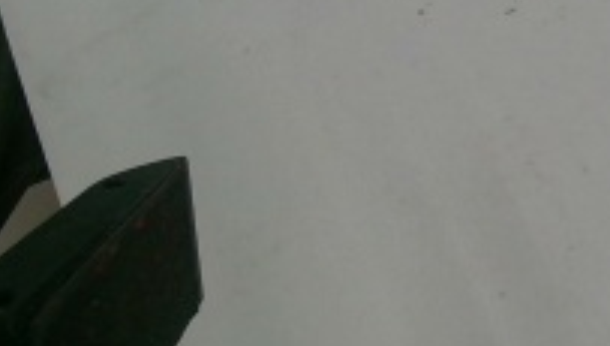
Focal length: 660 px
* **nearest to cam (the point at (91, 278)|the point at (22, 49)):** the point at (91, 278)
* **the point at (139, 263) depth (from camera):** 0.08 m
* **the point at (500, 194) z-depth:** 0.28 m
* **the point at (557, 163) range from camera:** 0.27 m
* **distance the point at (91, 278) to the point at (500, 194):** 0.23 m
* **the point at (241, 94) distance from lens:** 0.31 m
* **the point at (536, 166) z-depth:** 0.27 m
* **the point at (241, 94) distance from the point at (139, 263):** 0.23 m
